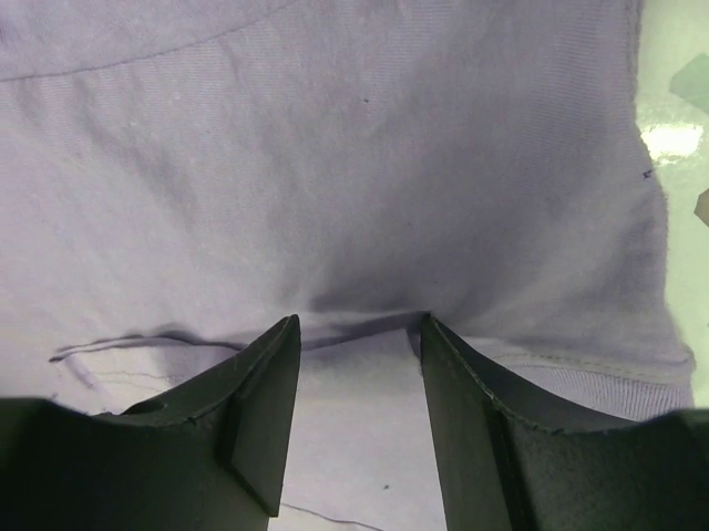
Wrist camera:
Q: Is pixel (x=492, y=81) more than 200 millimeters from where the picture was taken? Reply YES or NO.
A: NO
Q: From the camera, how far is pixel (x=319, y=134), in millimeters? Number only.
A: 122
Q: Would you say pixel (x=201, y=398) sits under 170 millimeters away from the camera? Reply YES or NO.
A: YES
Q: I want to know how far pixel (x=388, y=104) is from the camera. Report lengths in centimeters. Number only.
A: 11.3
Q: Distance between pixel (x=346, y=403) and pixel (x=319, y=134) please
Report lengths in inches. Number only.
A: 4.6
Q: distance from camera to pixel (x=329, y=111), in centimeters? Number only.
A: 11.7
